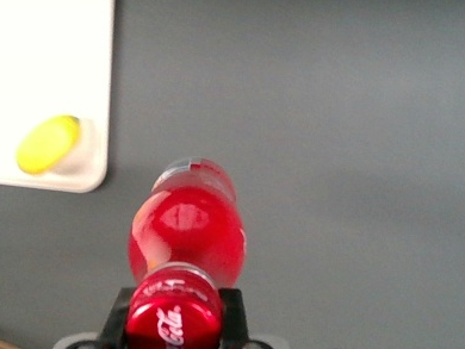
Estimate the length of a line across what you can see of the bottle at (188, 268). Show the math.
Physical size ≈ 4.4 cm
Edge pixels: (130, 267), (240, 270)
Apparent size = sqrt((240 - 130)^2 + (270 - 267)^2) = 110 px
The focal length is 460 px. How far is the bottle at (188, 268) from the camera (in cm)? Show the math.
Depth = focal length * physical size / apparent size = 460 * 4.4 / 110 = 18.4 cm
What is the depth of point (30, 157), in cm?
49.5
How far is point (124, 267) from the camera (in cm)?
55.5
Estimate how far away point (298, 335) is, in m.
0.554
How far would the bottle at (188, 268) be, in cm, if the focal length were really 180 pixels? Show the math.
Depth = focal length * physical size / apparent size = 180 * 4.4 / 110 = 7.2 cm
